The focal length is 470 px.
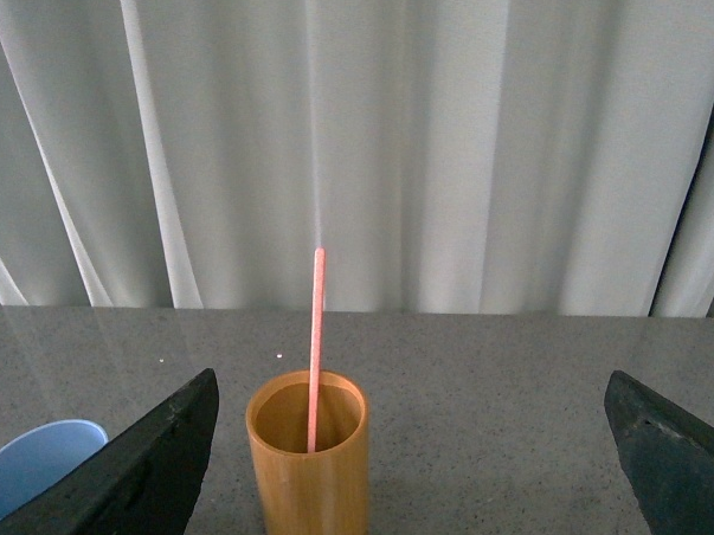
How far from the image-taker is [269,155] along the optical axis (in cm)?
58.3

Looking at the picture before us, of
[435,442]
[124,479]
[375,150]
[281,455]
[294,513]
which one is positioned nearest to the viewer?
[124,479]

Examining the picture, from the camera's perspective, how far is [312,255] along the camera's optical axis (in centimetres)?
63.8

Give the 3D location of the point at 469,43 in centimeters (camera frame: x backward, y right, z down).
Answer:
(-47.5, 11.3, -22.6)

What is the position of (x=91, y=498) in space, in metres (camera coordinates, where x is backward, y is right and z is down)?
(-0.064, -0.036, 0.032)

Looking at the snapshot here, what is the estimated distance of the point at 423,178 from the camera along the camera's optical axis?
568 mm

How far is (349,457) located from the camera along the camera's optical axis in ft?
0.96

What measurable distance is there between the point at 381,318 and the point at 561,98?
0.34 m

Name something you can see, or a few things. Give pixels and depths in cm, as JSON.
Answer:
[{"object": "holder", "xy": [309, 471], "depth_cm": 28.4}, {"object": "blue cup", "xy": [38, 466], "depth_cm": 33.6}]

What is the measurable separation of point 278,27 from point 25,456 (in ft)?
1.48

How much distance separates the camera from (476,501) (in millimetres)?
388

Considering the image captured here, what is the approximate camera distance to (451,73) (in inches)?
19.57

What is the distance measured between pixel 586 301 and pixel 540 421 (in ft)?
0.75

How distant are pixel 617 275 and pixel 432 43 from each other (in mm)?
368

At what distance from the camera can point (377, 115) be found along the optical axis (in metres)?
0.52

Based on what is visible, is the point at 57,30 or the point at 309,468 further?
the point at 57,30

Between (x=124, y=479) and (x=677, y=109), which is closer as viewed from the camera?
(x=124, y=479)

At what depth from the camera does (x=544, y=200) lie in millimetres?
566
